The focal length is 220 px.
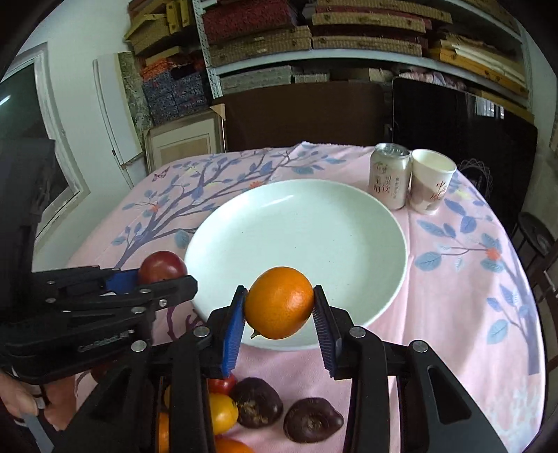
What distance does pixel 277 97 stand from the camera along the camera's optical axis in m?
0.912

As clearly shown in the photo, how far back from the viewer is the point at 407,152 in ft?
0.828

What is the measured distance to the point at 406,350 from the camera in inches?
2.58

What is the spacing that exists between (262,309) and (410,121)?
101.7 cm

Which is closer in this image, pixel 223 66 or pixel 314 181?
pixel 314 181

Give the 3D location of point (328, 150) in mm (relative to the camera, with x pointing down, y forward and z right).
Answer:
(-209, 475, 115)

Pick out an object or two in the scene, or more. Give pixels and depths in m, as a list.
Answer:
- can [389, 176]: 0.263 m
- paper cup [432, 181]: 0.233 m

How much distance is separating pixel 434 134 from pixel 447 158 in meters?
0.737

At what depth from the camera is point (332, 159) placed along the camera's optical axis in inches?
17.23

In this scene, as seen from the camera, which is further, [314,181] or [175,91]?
[175,91]

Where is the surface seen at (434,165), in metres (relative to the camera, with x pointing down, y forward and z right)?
(-0.109, 0.249, 0.231)

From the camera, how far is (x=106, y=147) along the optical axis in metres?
0.946

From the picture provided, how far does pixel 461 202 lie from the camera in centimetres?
26.9

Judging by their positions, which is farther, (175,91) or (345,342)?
(175,91)

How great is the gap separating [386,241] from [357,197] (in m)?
0.084

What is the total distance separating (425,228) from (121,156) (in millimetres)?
1598

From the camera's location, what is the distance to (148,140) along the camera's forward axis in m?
1.164

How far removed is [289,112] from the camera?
0.947 meters
